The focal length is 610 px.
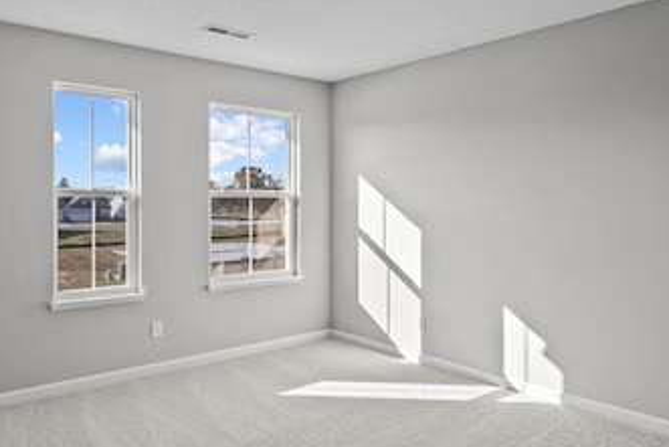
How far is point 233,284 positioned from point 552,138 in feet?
9.11

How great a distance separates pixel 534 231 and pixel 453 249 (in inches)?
28.4

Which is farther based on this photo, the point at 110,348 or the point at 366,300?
the point at 366,300

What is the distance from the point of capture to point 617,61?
359cm

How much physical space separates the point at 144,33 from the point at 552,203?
298cm

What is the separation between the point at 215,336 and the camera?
5056 millimetres

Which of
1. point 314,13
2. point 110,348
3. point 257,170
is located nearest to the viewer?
point 314,13

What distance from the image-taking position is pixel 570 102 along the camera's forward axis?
3861mm

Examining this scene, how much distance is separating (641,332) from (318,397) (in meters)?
2.07

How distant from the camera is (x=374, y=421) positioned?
3724 millimetres

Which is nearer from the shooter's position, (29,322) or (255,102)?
(29,322)

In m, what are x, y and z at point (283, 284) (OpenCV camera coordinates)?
(-0.44, 0.53, 5.50)

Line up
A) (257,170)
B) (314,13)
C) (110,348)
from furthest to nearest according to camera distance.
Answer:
(257,170), (110,348), (314,13)

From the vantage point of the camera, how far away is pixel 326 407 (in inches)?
156

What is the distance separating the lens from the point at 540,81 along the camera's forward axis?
4.02m

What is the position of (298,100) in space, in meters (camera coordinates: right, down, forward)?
(-0.33, -1.14, 5.56)

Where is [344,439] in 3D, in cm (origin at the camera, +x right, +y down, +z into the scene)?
(6, 120, 345)

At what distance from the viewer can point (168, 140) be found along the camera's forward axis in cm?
474

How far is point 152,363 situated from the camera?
4707 millimetres

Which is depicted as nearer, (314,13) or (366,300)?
(314,13)

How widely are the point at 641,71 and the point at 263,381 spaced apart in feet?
10.6

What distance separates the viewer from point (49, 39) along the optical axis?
164 inches

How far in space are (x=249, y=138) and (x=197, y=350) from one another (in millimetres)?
1843
